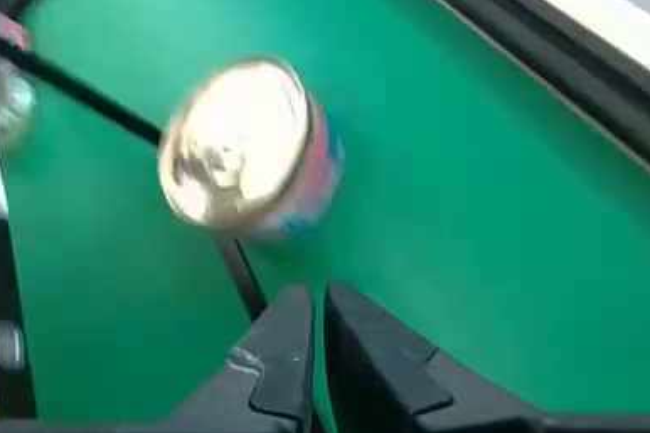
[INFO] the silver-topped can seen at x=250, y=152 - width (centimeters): 9
